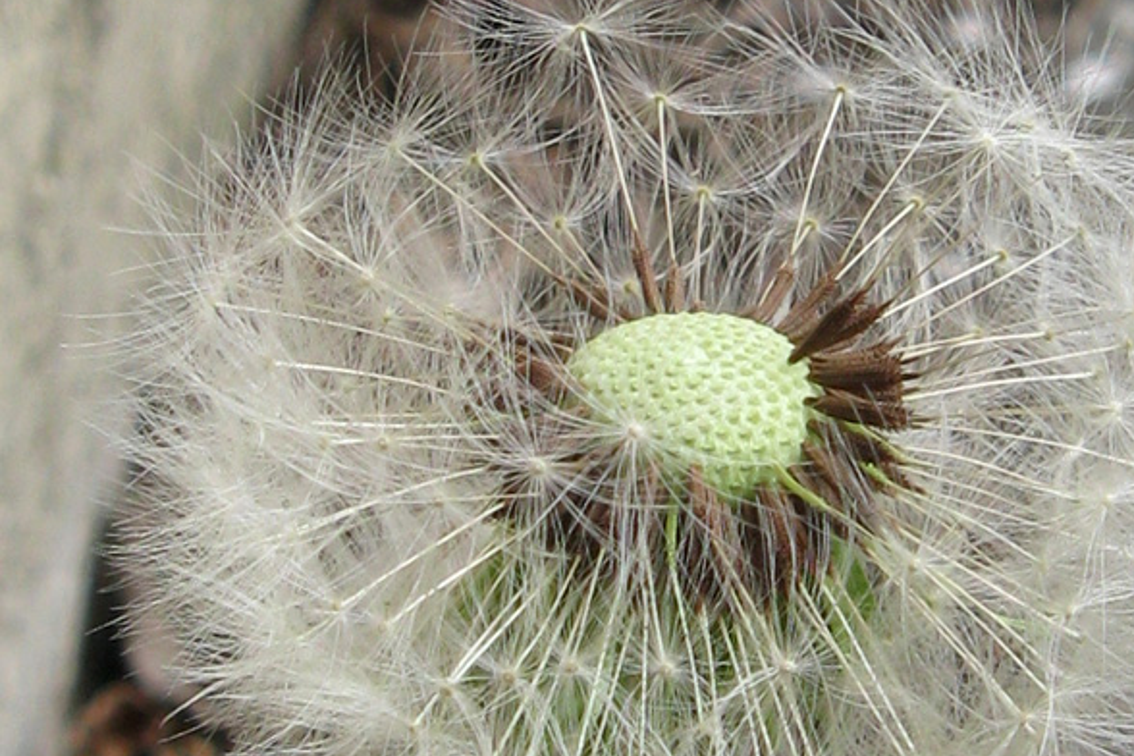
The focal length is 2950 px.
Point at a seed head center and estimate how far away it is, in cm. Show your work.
Position in the image: (702, 394)
Opposite edges: (581, 350), (807, 432)
Size in the image = √((807 − 581)² + (432 − 350)²) = 240 px
Physical size ≈ 1.0 cm
Distance = focal length × physical size ÷ size in the image = 2950 × 1.0 ÷ 240 = 12.3 cm
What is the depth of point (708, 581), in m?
0.124
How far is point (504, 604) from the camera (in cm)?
12.6
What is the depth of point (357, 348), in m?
0.135
